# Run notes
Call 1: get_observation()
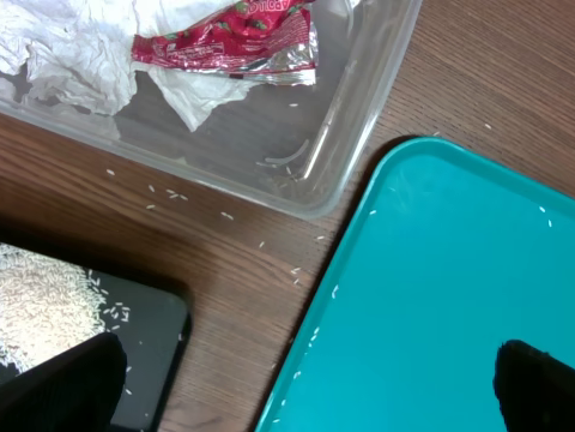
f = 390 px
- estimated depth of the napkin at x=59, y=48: 11.1 in
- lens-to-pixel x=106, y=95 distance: 11.6 in
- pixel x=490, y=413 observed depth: 14.6 in
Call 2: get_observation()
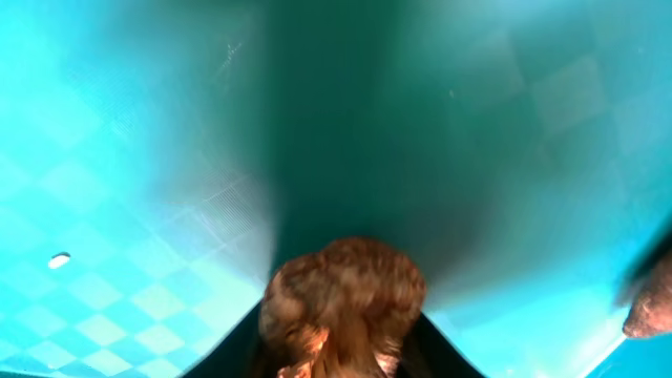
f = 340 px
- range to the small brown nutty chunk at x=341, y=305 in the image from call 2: 2.9 in
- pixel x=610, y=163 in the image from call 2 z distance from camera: 2.9 in
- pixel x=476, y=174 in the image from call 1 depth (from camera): 12.8 in
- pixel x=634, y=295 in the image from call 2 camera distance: 3.6 in
